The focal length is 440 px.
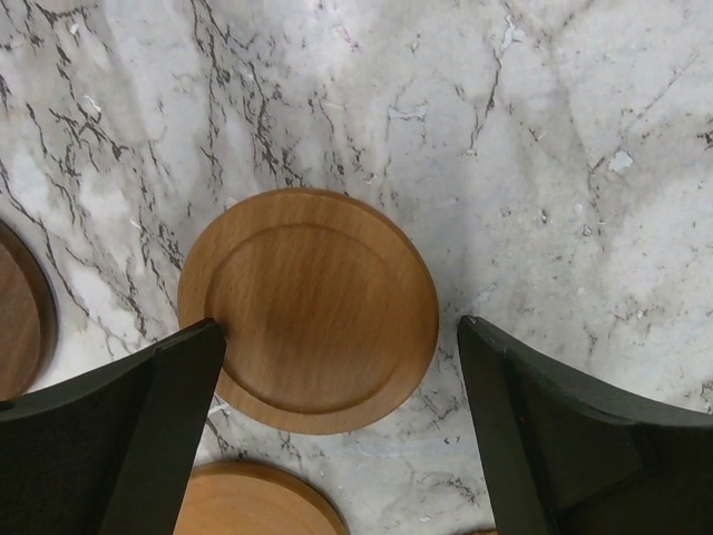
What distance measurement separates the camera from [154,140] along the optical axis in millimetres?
140

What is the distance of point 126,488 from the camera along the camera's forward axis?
0.286 feet

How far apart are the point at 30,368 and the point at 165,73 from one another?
0.120 metres

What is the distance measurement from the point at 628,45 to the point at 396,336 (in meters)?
0.110

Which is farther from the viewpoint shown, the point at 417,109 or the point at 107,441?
the point at 417,109

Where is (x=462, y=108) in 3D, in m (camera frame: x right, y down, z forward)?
(0.031, -0.050, 0.131)

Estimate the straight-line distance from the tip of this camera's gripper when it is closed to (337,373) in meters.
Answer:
0.017

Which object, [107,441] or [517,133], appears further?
[517,133]

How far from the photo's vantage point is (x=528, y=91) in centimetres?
12.9

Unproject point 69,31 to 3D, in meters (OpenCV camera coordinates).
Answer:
(-0.089, -0.074, 0.132)

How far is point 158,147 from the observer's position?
141 millimetres

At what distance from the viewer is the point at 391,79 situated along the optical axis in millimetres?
130

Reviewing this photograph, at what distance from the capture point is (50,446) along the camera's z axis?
0.066 meters

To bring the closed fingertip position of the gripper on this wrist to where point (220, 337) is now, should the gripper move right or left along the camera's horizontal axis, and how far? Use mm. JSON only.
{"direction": "left", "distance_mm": 40}

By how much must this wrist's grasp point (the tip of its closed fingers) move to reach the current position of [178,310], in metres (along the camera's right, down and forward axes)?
(-0.056, -0.006, 0.001)

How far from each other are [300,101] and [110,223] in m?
0.078

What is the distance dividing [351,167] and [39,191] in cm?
10.8

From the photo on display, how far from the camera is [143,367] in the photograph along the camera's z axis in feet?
0.320

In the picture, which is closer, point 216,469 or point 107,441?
point 107,441

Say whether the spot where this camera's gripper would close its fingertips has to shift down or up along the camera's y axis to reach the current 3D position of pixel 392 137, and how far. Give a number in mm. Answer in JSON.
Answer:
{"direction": "up", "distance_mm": 60}

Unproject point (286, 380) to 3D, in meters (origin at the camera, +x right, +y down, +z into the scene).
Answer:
(-0.026, 0.038, 0.155)

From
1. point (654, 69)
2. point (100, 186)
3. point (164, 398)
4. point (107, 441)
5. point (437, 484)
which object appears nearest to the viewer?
point (107, 441)

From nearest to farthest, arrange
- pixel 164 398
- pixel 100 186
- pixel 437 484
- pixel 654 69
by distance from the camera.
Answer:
pixel 164 398 < pixel 654 69 < pixel 100 186 < pixel 437 484

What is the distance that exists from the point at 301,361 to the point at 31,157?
0.373ft

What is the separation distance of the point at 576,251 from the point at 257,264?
0.342 feet

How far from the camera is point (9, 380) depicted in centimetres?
16.4

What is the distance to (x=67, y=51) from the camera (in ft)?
0.440
